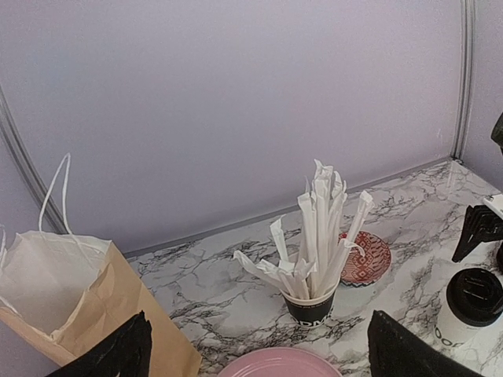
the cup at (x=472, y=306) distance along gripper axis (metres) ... 0.09
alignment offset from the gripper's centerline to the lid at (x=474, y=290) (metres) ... right 0.27; down 0.12
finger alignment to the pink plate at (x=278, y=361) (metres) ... right 0.03; down 0.27
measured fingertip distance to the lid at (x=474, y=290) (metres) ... 0.32
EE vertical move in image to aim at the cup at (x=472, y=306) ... down
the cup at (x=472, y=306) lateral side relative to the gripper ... right
